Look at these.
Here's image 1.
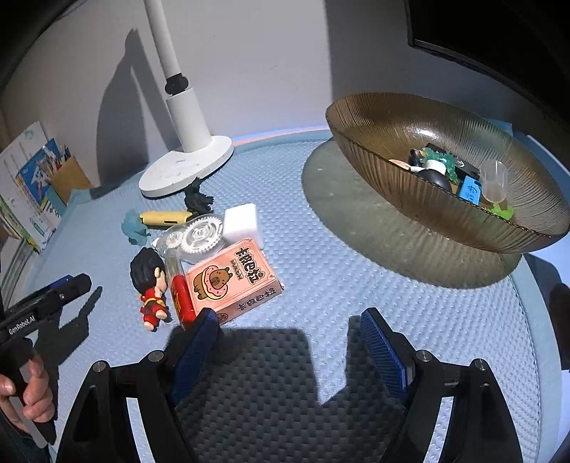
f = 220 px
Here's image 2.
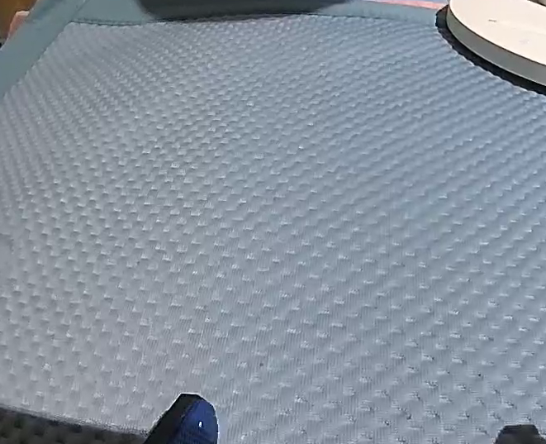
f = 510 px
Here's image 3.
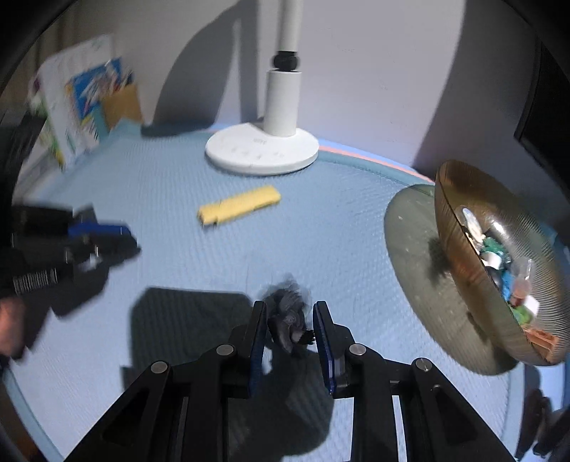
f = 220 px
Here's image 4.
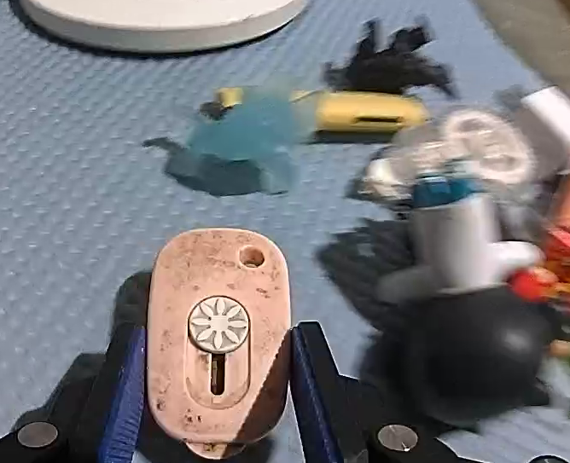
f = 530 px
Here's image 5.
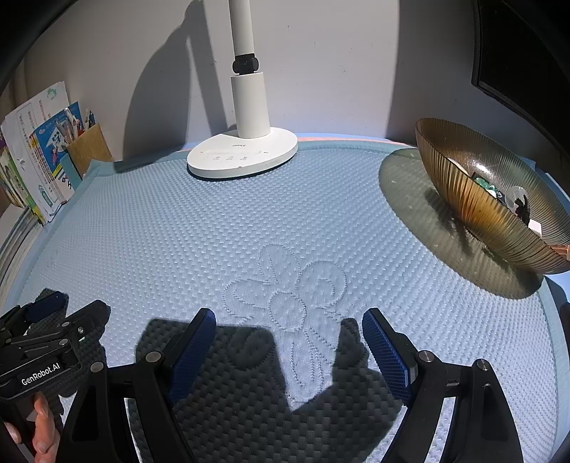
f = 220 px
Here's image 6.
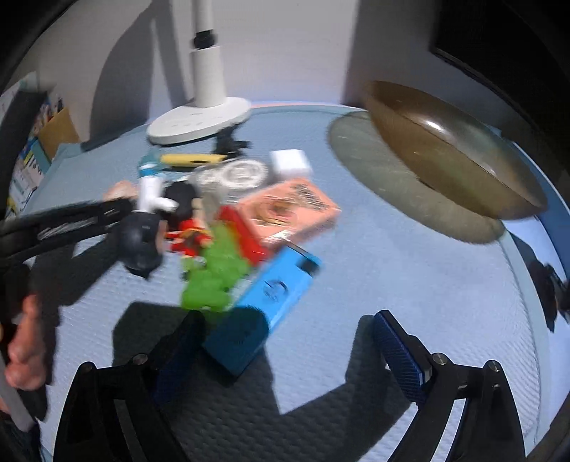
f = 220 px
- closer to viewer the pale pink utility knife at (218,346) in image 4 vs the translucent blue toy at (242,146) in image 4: the pale pink utility knife
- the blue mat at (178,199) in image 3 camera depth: 20.5 cm
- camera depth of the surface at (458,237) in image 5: 16.5 cm
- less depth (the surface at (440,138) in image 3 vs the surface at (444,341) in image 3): the surface at (444,341) in image 3
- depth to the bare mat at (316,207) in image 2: 17.9 cm
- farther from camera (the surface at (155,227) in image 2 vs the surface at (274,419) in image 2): the surface at (155,227) in image 2
